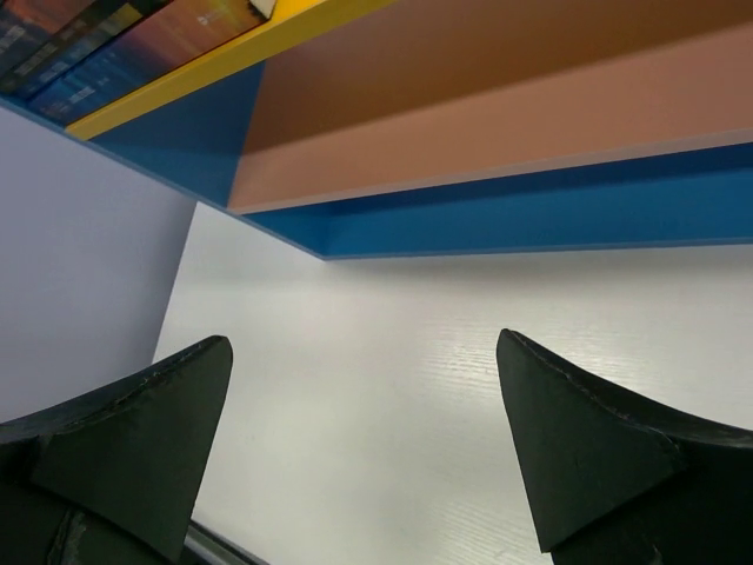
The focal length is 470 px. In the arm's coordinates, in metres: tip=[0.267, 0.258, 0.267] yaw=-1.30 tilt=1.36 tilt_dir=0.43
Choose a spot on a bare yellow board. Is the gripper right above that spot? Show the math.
Bare yellow board: pixel (299, 20)
Spot straight below the gripper: (573, 428)
Error right in the picture ≈ -0.004 m
Error up in the picture ≈ 0.121 m
Picture right, in the arm's axes = (cos(yaw), sin(yaw)) = (cos(-1.30), sin(-1.30)) = (0.267, -0.964)
Picture up, in the arm's axes = (-sin(yaw), cos(yaw)) = (0.964, 0.267)
Move = error right · picture right + error up · picture up = -0.004 · (0.267, -0.964) + 0.121 · (0.964, 0.267) = (0.116, 0.036) m
Goal = tip + move = (0.267, 0.258) + (0.116, 0.036) = (0.383, 0.294) m
Distance to move = √(0.116² + 0.036²) = 0.121 m
Lined up (within 0.02 m)? 0.121 ≥ 0.02, so no
